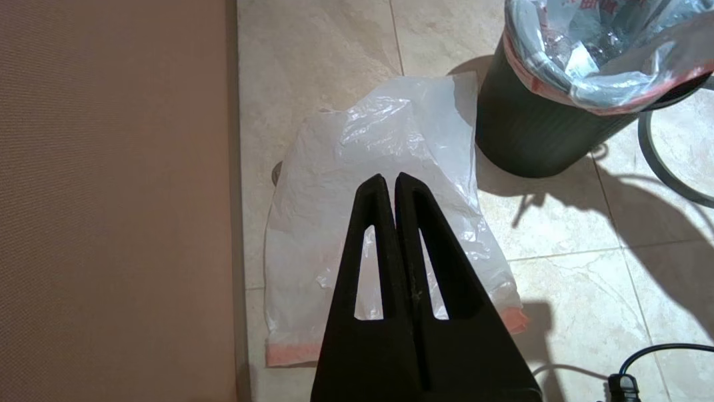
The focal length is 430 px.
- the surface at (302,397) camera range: 61.5 cm
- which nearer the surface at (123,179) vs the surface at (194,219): The surface at (123,179)
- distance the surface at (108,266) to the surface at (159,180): 11.0 cm
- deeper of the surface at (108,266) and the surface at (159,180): The surface at (159,180)
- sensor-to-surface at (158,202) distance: 37.7 cm
